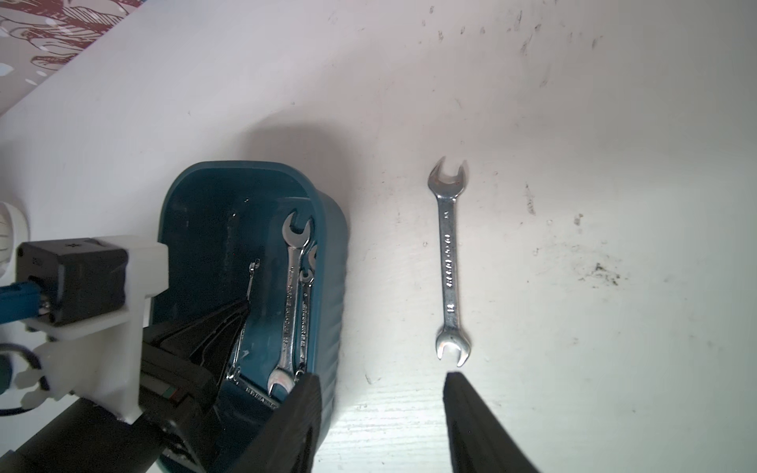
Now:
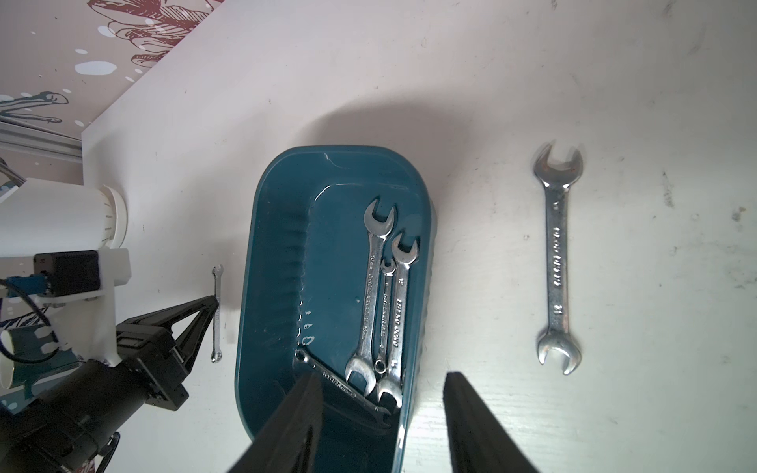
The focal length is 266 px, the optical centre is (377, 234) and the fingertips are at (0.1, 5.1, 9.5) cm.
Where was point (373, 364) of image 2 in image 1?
[294, 374]
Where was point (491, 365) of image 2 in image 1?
[400, 364]
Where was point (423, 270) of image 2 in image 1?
[322, 278]
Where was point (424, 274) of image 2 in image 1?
[322, 281]
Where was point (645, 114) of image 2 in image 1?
[511, 135]
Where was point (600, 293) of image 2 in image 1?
[483, 291]
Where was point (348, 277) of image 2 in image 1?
[269, 290]
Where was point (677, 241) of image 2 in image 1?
[538, 243]
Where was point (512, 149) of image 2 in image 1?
[411, 164]
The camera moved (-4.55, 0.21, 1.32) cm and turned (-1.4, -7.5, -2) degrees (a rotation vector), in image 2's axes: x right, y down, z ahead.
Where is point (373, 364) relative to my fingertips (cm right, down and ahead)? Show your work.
Match in image 1: (294, 374)
Lens distortion: small
With the camera's turn undone = (294, 374) rotated by (1.4, 7.5, 2) degrees = (327, 359)
Parallax in x = 327 - 373 = -46 px
Pixels from centre = 327 - 377 = -50 px
Depth = (focal length * move right - pixels from centre * move ahead) / parallax = (266 * (-4.55) - (-50) * 1.32) / (-46) = (-1210.3 - (-66)) / (-46) = -1144.3 / (-46) = 24.9 cm
Right of the camera: about -0.3 cm
Down from the camera: about 11.2 cm
From the fingertips = (right, down, depth) - fingertips = (-0.3, 11.2, 24.9) - (0.1, 5.1, 9.5) = (-0.4, 6.1, 15.4) cm
Between the fingers? no
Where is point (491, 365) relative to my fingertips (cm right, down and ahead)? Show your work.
Match in image 1: (400, 364)
Lens distortion: small
With the camera's turn undone = (400, 364) rotated by (1.4, 7.5, 2) degrees = (431, 360)
Parallax in x = 431 - 491 = -60 px
Pixels from centre = 431 - 377 = 54 px
Depth = (focal length * move right - pixels from centre * move ahead) / parallax = (266 * (-4.55) - 54 * 1.32) / (-60) = (-1210.3 - 71.28) / (-60) = -1281.58 / (-60) = 21.4 cm
Right of the camera: about 9.2 cm
Down from the camera: about 9.8 cm
From the fingertips = (right, down, depth) - fingertips = (9.2, 9.8, 21.4) - (0.1, 5.1, 9.5) = (9.1, 4.7, 11.9) cm
Between the fingers? no
